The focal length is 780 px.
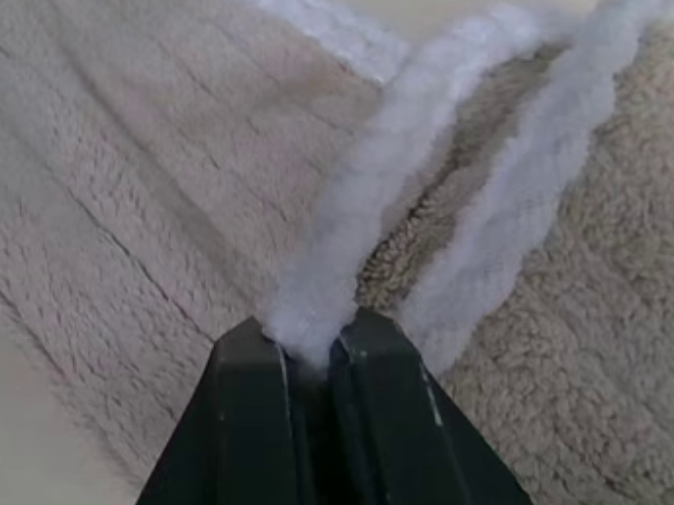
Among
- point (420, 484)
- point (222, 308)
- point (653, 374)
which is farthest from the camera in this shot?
point (222, 308)

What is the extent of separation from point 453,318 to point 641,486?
0.028 meters

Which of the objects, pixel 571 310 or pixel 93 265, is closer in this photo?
pixel 571 310

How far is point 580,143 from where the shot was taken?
0.109m

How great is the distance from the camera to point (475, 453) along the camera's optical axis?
7.0cm

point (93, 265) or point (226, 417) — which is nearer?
point (226, 417)

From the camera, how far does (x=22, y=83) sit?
0.172 m

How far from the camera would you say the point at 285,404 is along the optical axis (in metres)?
0.071

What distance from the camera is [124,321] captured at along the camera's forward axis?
0.135 m

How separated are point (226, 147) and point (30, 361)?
0.184ft

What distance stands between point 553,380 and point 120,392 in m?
0.073

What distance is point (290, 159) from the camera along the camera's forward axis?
14.5 cm

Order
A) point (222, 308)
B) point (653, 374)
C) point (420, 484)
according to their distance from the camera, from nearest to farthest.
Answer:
point (420, 484) < point (653, 374) < point (222, 308)

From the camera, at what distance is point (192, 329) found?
0.423 ft

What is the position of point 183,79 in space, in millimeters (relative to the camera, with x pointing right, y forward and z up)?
(-34, 168, 38)

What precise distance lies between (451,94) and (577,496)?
0.057 m

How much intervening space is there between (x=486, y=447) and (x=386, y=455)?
1.0 centimetres

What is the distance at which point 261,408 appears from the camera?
7.0 centimetres

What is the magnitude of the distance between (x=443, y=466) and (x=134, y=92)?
4.96 inches

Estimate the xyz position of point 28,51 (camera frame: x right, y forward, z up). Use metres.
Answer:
(-0.073, 0.177, 0.048)

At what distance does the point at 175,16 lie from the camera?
0.181 meters

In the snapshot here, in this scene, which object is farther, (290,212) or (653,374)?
(290,212)

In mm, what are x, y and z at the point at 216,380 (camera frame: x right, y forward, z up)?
(-12, 75, -13)
